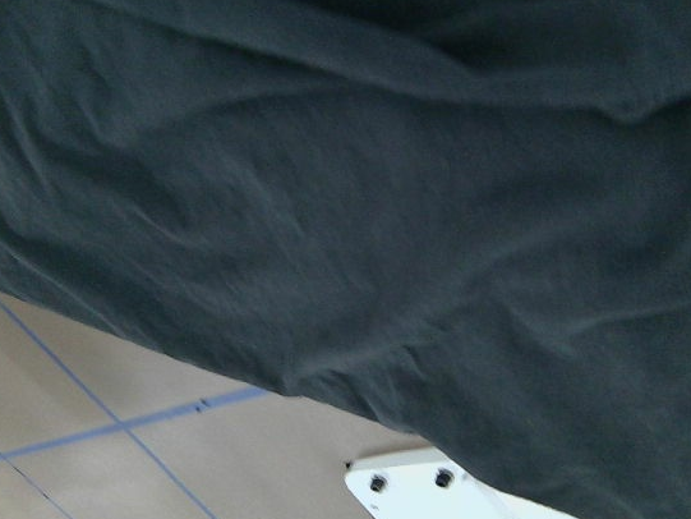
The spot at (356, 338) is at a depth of 359 mm.
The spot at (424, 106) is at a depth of 254 mm.
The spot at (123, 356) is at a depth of 520 mm.
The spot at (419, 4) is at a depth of 229 mm.
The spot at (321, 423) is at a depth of 443 mm.
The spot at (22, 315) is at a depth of 564 mm.
